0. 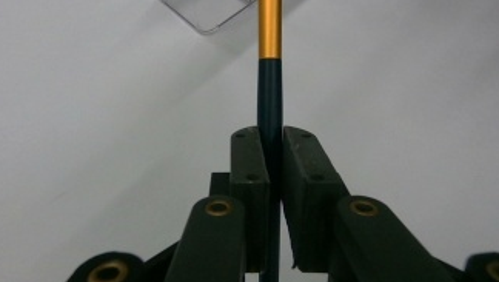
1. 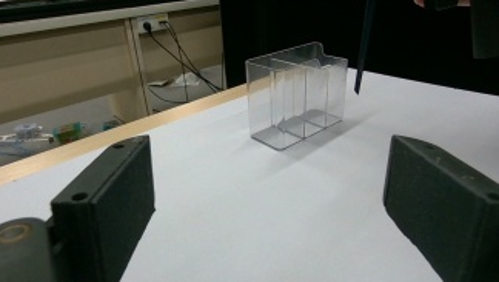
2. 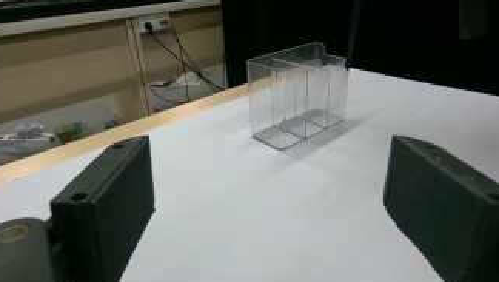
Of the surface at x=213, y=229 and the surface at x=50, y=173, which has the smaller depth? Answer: surface at x=213, y=229
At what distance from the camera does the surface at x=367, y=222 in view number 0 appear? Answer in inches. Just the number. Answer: 2.5
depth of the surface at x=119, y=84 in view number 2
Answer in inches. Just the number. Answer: 63.3
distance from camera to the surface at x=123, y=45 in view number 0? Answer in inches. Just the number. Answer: 8.8
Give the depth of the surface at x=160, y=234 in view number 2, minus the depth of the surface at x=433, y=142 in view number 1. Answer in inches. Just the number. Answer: -4.6
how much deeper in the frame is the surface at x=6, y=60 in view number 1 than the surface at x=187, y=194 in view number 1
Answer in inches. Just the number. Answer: 37.8
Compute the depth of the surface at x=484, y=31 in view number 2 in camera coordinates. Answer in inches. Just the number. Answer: 12.6
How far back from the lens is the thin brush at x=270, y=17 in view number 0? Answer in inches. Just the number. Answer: 3.4
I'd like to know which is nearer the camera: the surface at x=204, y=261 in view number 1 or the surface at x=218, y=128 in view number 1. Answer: surface at x=204, y=261 in view number 1
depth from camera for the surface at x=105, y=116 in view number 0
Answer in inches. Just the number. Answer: 7.9
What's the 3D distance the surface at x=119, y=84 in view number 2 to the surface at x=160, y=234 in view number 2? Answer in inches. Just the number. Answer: 58.2
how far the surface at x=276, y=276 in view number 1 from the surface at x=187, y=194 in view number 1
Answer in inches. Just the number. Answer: 5.1
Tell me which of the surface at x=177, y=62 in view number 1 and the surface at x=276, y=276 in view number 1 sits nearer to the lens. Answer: surface at x=276, y=276 in view number 1
